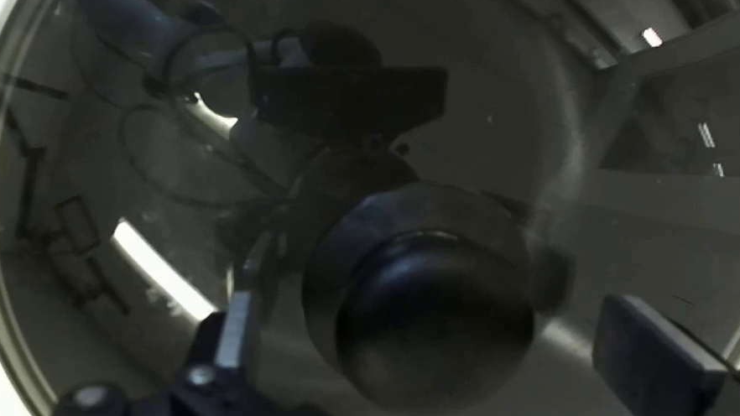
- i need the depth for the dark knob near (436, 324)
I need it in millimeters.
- Roughly 135 millimeters from the viewpoint.
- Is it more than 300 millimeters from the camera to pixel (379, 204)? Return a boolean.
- False
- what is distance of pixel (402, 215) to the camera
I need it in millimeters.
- Looks like 145 millimeters.
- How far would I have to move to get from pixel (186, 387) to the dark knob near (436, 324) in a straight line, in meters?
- Around 0.055 meters.
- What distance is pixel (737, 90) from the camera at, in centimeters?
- 20.6 centimeters.
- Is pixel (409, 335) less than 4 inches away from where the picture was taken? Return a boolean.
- False
